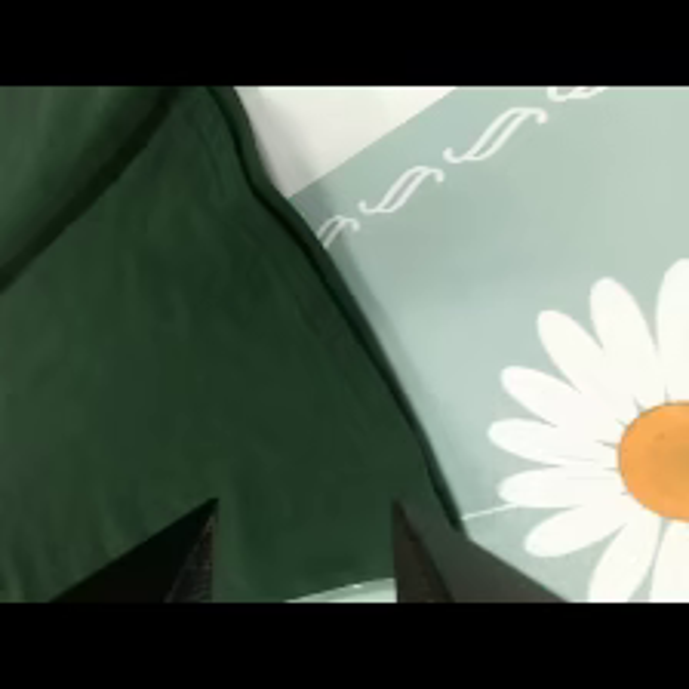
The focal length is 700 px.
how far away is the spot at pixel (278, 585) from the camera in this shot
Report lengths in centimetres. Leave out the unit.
31.9

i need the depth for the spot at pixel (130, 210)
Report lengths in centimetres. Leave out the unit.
31.7

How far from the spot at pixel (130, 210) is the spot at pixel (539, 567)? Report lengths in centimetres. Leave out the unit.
22.6

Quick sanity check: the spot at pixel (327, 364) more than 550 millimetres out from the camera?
No

